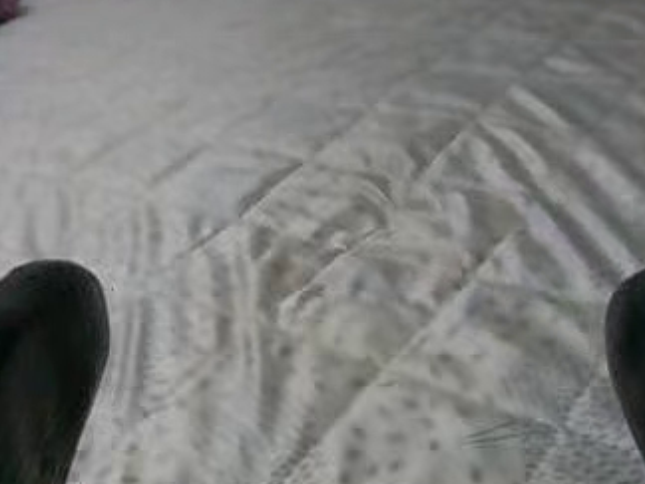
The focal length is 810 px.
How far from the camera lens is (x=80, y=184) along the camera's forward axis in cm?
68.5

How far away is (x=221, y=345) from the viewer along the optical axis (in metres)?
0.475

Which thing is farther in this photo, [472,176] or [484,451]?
[472,176]

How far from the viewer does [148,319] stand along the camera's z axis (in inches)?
19.97

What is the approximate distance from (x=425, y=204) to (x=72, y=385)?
48.9cm

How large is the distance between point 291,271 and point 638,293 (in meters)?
0.431

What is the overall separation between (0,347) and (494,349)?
15.10 inches

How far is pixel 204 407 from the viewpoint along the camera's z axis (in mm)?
433

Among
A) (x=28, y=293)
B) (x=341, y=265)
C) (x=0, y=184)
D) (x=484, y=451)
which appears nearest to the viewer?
(x=28, y=293)

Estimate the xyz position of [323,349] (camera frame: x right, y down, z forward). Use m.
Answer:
(0.001, 0.061, 0.457)

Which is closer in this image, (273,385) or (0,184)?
(273,385)

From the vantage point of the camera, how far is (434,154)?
2.062 feet

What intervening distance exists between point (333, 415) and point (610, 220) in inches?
9.02

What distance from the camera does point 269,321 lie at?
48.6 cm

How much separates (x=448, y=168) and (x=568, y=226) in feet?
0.381

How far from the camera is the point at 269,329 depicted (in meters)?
0.480

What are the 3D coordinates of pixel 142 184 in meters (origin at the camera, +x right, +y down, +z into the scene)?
(-0.148, -0.047, 0.666)

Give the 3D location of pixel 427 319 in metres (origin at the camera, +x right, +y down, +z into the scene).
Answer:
(0.060, 0.045, 0.464)

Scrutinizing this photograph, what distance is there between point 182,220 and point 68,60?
0.456m

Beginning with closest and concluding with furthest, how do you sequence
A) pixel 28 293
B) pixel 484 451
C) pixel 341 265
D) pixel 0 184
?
pixel 28 293
pixel 484 451
pixel 341 265
pixel 0 184

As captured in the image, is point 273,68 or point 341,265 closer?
point 341,265

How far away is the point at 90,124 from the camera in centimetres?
79.0

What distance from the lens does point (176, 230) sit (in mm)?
595
